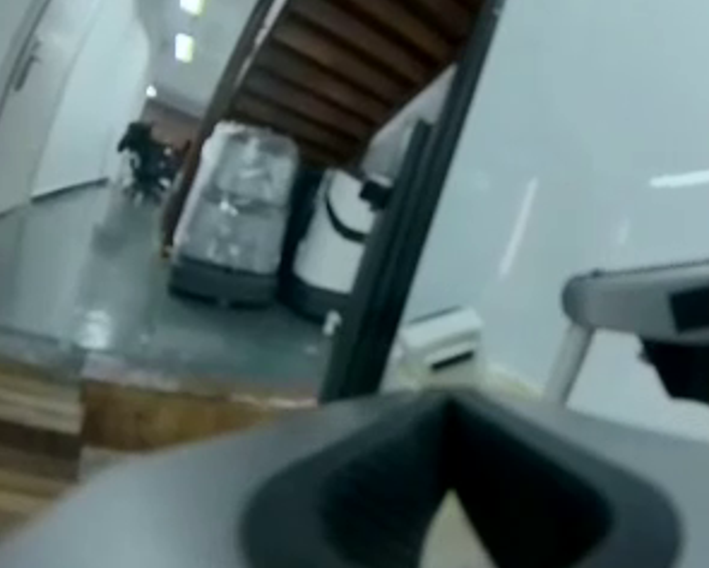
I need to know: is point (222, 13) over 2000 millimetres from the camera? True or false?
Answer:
true
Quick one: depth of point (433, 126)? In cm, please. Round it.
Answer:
Depth: 24 centimetres.
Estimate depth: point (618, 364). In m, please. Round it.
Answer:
Maybe 0.34 metres.
